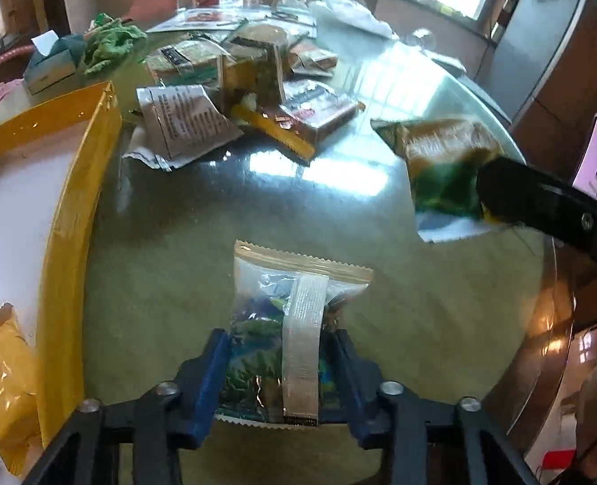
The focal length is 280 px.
(1) What's the z-distance of pixel column 404, row 397 from the camera?
Solution: about 6.8 cm
(2) Need depth of the yellow tray near column 73, row 213 from the camera.
Solution: about 10.5 cm
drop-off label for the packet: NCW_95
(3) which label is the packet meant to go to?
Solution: NCW_95
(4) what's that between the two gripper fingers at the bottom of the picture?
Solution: it's a small sealed packet with a crimped top edge.
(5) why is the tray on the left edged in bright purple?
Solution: it isn't purple, the tray's edge is yellow.
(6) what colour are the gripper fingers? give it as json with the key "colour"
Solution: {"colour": "black"}
